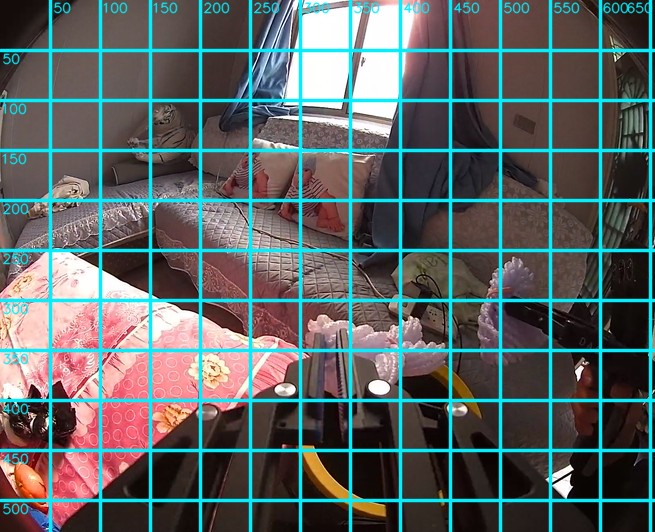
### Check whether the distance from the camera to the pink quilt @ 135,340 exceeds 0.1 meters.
Yes.

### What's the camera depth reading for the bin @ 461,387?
0.331 meters.

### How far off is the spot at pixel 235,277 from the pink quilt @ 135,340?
0.502 meters.

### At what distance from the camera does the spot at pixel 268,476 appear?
0.045 meters.

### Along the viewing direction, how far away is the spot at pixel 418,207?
0.924 meters.

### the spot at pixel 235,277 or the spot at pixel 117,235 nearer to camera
The spot at pixel 235,277.

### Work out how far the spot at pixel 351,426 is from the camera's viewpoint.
0.065 meters.

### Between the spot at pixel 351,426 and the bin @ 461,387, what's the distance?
0.358 meters.

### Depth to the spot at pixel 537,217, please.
0.743 meters.

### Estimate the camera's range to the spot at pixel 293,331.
0.682 meters.

